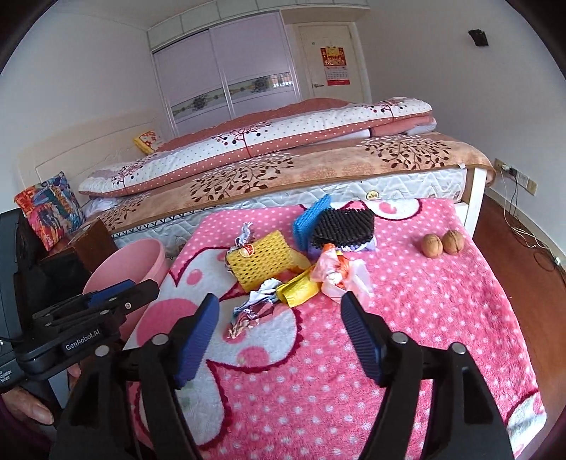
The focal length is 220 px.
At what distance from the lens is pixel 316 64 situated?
2501 mm

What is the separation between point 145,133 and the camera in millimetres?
1589

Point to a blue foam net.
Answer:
(310,219)

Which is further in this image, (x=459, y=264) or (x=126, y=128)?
(x=126, y=128)

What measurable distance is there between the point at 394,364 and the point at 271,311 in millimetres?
187

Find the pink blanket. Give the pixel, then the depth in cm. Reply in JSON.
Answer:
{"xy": [407, 318], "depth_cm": 20.0}

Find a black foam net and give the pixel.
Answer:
[343,223]

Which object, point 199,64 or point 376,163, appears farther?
point 199,64

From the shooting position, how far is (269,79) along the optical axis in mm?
2195

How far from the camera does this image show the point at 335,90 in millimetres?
2755

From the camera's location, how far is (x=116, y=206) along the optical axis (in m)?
0.855

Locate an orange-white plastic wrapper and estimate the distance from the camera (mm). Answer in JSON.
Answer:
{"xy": [340, 272], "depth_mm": 227}

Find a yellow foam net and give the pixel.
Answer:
(260, 260)

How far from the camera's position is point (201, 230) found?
0.429 m

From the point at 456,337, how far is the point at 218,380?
256mm

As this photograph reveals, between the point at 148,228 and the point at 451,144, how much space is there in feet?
4.043

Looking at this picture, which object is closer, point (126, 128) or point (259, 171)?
point (259, 171)

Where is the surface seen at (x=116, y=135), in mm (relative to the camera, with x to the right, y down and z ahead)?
(-1397, -886, 1288)

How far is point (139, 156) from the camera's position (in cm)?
159.4

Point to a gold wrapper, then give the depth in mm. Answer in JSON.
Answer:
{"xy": [297, 292], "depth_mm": 241}

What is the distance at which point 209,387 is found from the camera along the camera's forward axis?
0.581ft

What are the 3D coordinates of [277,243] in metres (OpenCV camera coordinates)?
(-0.005, 0.004, 0.285)

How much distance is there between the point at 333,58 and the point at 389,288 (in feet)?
12.044
